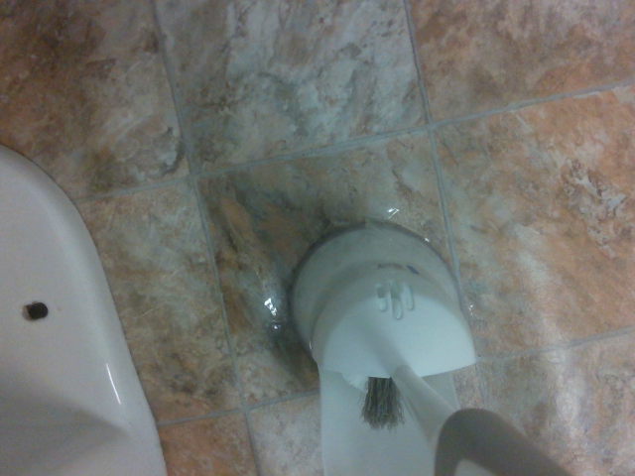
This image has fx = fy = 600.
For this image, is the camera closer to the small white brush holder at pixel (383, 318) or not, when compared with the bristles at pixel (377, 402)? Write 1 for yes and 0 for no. 1
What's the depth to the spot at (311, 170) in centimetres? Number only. 48.7
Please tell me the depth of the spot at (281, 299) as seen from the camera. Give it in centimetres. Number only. 49.8
